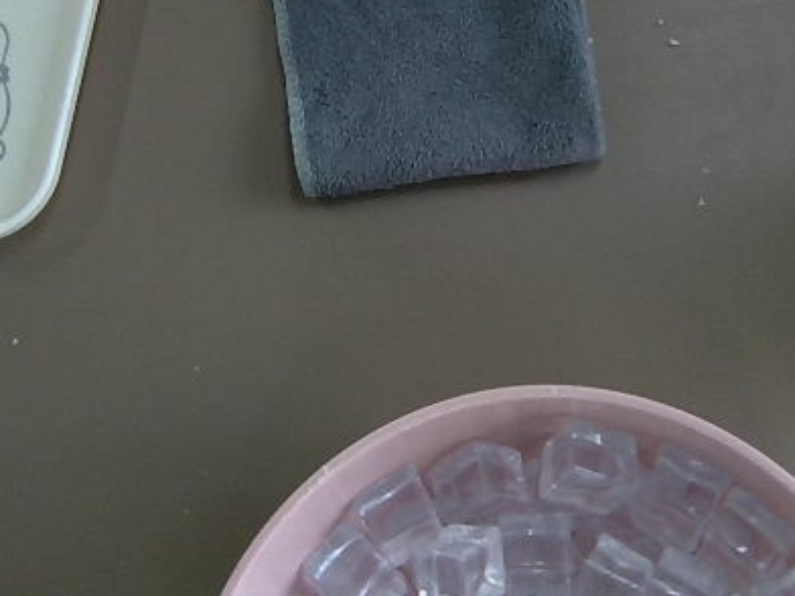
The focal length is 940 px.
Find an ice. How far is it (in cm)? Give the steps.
Location: (457, 568)
Opposite edges: (412, 565), (501, 565)
Apparent size = 501 − 412 = 89 px
True size ≈ 2.8 cm
Depth = focal length × true size ÷ apparent size = 940 × 2.8 ÷ 89 = 29.6 cm
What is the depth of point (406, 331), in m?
0.37
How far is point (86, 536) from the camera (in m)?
0.36
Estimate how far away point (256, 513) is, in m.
0.35
